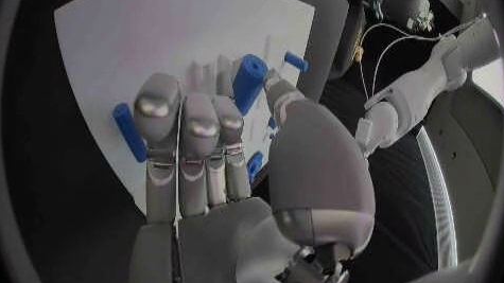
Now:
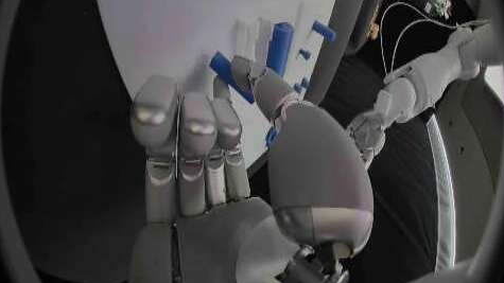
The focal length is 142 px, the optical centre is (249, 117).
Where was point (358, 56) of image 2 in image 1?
[343, 80]
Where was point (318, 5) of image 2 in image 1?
[290, 36]
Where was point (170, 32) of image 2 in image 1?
[128, 75]
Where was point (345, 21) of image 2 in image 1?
[324, 49]
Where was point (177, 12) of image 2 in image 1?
[133, 56]
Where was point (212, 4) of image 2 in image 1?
[168, 47]
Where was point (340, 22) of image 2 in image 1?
[314, 52]
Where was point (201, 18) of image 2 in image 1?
[157, 61]
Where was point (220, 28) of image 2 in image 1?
[177, 68]
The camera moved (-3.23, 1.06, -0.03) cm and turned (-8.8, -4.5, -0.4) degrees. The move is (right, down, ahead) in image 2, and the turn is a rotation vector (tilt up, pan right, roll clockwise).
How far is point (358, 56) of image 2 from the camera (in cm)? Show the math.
Match in image 1: (343, 80)
Lens distortion: too large to triangulate
Estimated depth ≈ 219.7 cm
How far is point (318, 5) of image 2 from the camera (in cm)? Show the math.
Match in image 1: (290, 36)
Lens distortion: too large to triangulate
Estimated depth ≈ 21.4 cm
